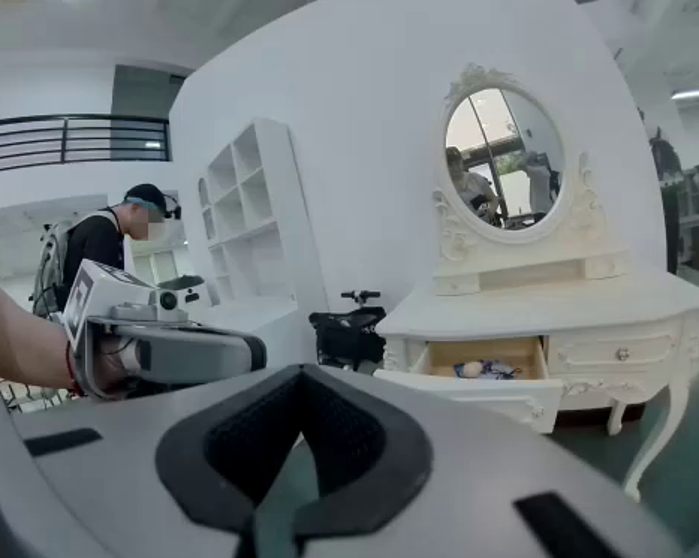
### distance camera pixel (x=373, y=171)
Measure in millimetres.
1038

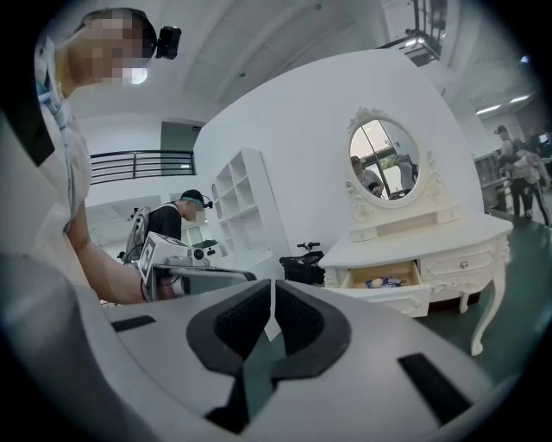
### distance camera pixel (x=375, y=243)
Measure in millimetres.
634

